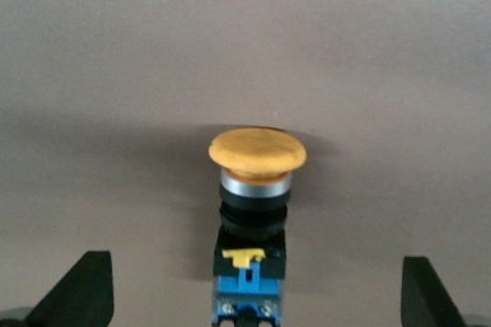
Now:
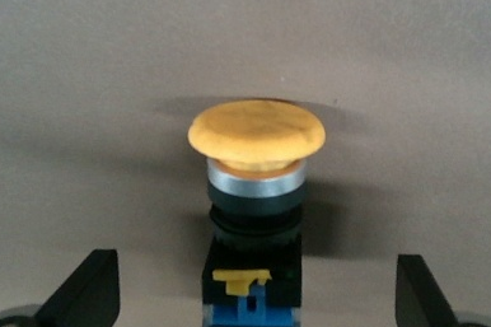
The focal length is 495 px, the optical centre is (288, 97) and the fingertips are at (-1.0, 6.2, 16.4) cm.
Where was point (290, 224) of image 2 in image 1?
[281, 217]
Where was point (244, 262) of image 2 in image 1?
[244, 244]
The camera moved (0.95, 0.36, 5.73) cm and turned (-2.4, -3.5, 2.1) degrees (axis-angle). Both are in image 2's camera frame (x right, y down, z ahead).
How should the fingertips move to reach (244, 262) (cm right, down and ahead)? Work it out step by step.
Match in image 1: (244, 244)
Lens distortion: small
Without the rotation = (244, 244) rotated by (2.4, 3.5, -2.1) degrees = (280, 222)
Parallax in y = 222 − 262 = -40 px
Pixels from centre = 222 − 97 = 125 px
Depth = (focal length × move down − pixels from centre × move ahead) ÷ parallax = (495 × 0.36 − 125 × 5.73) ÷ (-40) = (178.2 − 716.25) ÷ (-40) = -538.05 ÷ (-40) = 13.5 cm
Right of the camera = (x − centre x) × depth ÷ focal length = (244 − 288) × 13.5 ÷ 495 = -1.2 cm
Down from the camera = (y − centre y) × depth ÷ focal length = (262 − 97) × 13.5 ÷ 495 = 4.5 cm
Offset = (right, down, depth) − fingertips = (-1.2, 4.5, 13.5) − (-1.0, 6.2, 16.4) = (-0.2, -1.7, -2.9) cm
Between the fingers? no
